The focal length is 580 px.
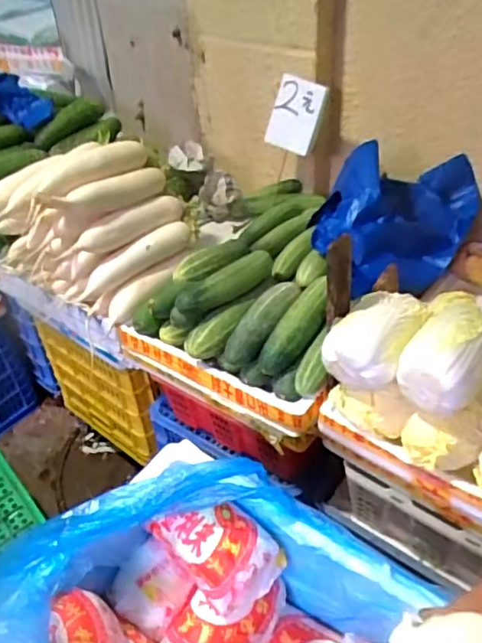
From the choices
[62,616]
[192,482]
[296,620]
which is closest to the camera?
[62,616]

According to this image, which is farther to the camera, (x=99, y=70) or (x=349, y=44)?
(x=99, y=70)

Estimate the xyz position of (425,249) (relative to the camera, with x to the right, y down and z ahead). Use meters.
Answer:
(0.340, -0.132, 1.093)

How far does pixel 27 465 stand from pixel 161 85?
1.123m

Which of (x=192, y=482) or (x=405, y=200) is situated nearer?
(x=192, y=482)

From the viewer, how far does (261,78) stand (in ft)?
4.402

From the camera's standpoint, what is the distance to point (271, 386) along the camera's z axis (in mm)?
986

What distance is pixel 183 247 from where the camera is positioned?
1211 mm

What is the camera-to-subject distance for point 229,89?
4.618 feet

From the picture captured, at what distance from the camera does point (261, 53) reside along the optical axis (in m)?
1.305

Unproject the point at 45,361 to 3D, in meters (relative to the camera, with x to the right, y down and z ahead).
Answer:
(-0.561, 0.115, 1.639)

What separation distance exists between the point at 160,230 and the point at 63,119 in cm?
53.3

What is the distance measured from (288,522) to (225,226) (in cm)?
92.4

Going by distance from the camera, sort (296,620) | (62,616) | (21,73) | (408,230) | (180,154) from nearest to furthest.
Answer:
1. (62,616)
2. (296,620)
3. (408,230)
4. (180,154)
5. (21,73)

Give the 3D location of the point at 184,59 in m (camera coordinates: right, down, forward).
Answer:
(-0.144, -0.656, 1.471)

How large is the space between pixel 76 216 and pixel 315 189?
59.4cm

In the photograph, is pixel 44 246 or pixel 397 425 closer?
pixel 397 425

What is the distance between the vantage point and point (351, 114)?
51.37 inches

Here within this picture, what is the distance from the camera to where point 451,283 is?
1.126 metres

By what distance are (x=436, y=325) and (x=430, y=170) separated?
1.754 ft

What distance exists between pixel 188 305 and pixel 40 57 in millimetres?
1454

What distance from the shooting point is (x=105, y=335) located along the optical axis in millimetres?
1158

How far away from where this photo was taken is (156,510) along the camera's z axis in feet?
2.296
